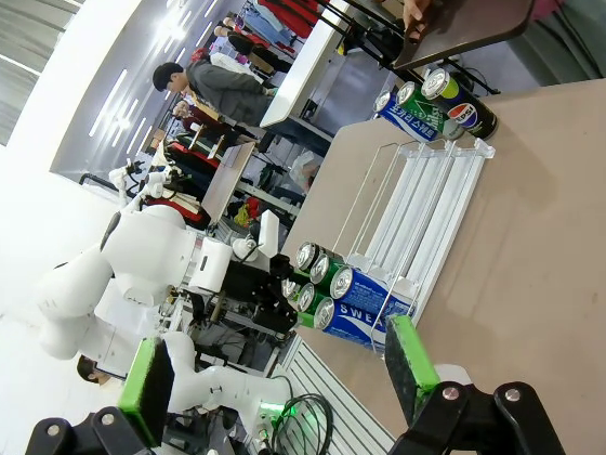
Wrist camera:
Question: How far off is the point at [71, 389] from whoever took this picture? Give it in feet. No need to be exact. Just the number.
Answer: 10

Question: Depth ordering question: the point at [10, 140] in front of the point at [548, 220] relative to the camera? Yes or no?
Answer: No

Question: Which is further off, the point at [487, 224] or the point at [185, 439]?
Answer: point at [185, 439]

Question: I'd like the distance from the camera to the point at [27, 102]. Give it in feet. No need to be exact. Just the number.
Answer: 12

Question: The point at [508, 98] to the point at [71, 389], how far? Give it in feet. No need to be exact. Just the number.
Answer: 13

